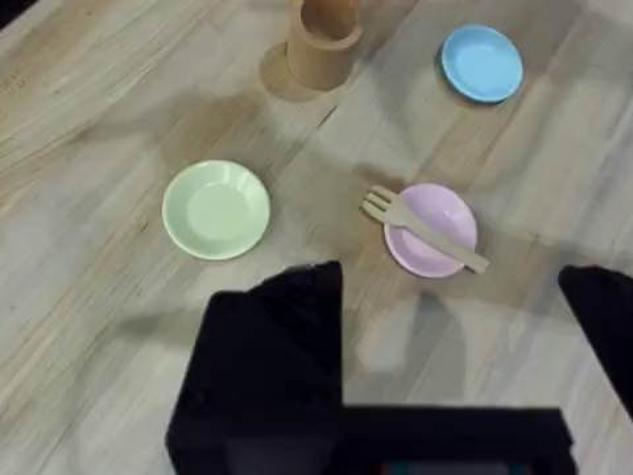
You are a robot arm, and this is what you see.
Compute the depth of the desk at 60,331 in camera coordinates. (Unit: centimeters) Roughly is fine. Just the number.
35

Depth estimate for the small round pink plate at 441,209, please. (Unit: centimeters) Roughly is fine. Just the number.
40

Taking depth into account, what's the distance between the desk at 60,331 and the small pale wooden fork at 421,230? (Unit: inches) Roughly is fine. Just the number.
11

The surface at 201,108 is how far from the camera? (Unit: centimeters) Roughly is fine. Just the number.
40

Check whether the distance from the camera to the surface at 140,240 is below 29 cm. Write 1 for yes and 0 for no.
0

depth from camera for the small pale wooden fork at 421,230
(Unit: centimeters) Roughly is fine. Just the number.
38

